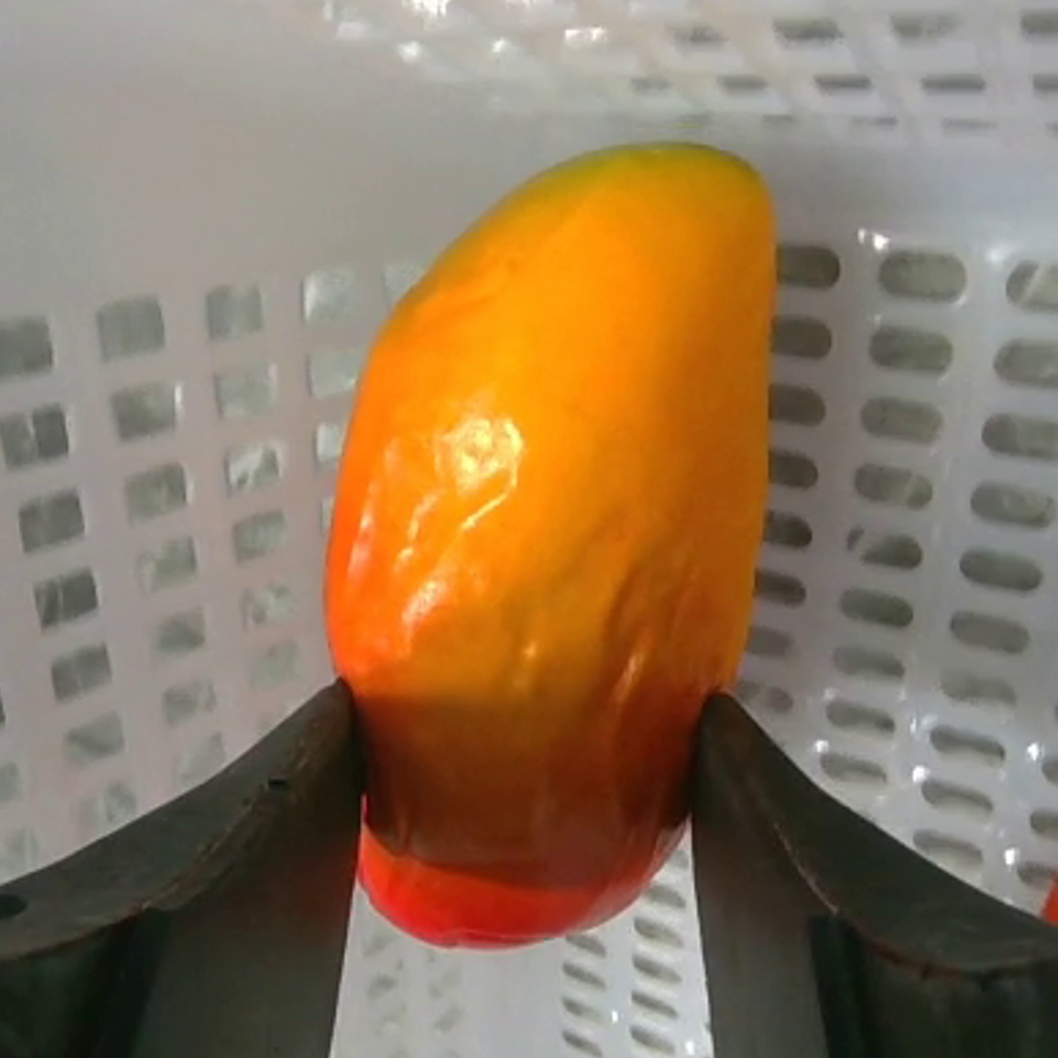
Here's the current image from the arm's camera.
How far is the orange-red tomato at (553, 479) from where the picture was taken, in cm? 11.7 cm.
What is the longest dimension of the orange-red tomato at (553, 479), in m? 0.098 m.
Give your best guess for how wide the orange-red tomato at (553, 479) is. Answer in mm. 52 mm.
